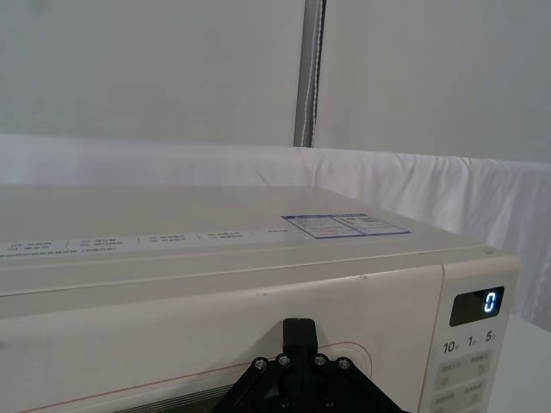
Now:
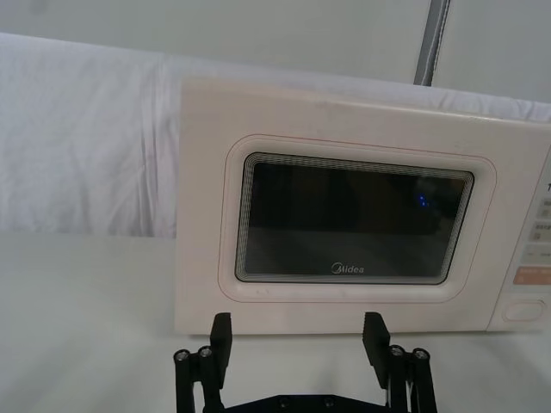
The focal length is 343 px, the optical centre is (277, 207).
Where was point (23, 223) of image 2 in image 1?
out of view
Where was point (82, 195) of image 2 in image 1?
out of view
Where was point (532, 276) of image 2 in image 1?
out of view
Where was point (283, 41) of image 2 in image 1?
[126, 92]
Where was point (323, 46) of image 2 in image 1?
[180, 97]
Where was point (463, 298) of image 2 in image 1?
out of view
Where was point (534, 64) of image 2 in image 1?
[410, 109]
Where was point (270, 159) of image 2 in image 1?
out of view
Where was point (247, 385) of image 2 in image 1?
out of view
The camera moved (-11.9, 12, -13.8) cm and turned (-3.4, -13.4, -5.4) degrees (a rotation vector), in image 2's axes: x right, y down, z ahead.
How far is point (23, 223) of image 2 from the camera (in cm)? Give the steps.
In image 1: out of view, so can't triangulate
Estimated depth ~ 61.3 cm
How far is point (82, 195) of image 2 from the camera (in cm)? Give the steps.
In image 1: out of view, so can't triangulate
Estimated depth ~ 62.1 cm
